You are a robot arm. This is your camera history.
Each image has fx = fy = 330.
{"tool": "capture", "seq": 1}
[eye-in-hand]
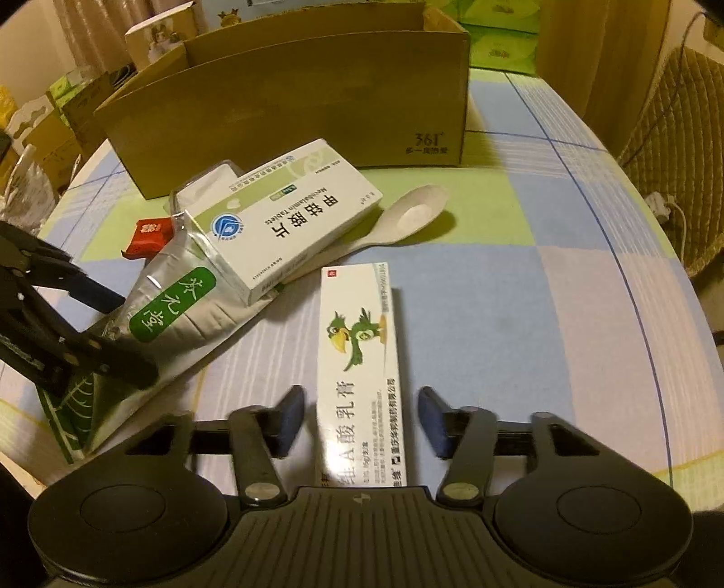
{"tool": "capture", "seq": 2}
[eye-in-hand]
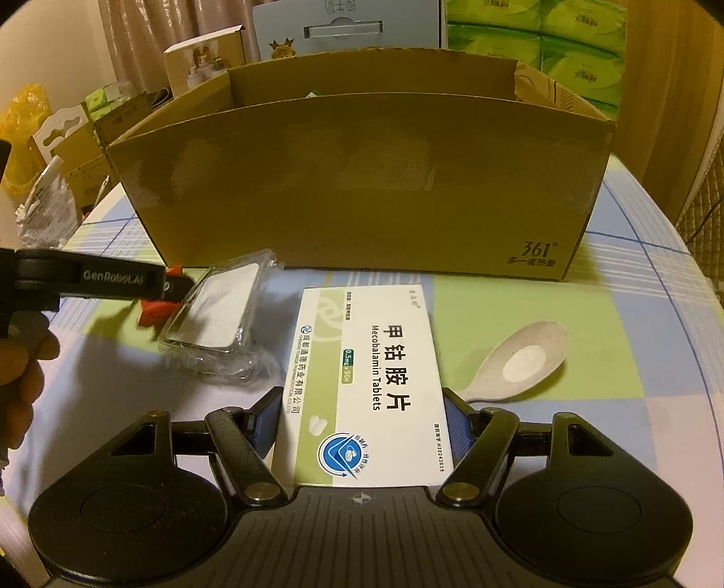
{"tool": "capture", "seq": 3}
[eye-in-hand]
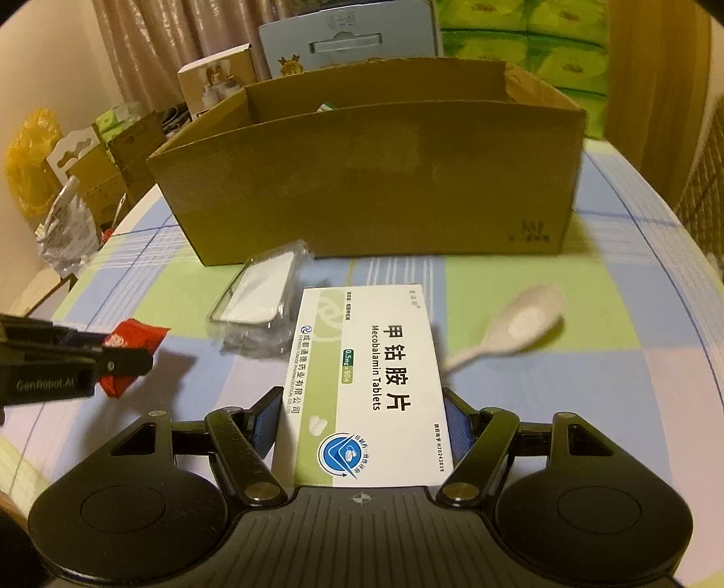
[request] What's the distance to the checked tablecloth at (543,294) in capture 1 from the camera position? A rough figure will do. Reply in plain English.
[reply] The camera is 20 cm from the checked tablecloth at (543,294) in capture 1.
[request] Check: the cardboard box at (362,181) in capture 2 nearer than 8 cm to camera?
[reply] no
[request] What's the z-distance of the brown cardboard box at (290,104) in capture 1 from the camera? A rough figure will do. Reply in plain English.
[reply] Around 23 cm.
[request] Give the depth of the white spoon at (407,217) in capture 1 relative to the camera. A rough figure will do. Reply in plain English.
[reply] Roughly 23 cm from the viewpoint.
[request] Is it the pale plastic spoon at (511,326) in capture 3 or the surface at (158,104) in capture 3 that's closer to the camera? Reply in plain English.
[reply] That's the pale plastic spoon at (511,326) in capture 3.
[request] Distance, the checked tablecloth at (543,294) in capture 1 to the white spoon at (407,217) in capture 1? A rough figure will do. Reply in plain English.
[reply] Estimated: 11 cm.
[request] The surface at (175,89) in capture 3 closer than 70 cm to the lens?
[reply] no
